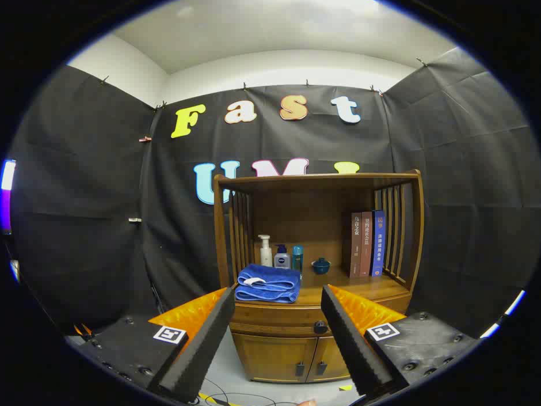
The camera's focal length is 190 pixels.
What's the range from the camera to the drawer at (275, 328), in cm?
Its depth is about 43 centimetres.
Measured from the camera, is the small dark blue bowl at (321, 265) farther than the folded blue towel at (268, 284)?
Yes.
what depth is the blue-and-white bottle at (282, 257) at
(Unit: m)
Close to 0.68 metres.
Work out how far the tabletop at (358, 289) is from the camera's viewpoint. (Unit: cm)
About 48 centimetres from the camera.
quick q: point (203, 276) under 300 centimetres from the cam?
Yes.
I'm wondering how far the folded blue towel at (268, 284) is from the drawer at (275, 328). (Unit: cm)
That's roughly 16 centimetres.
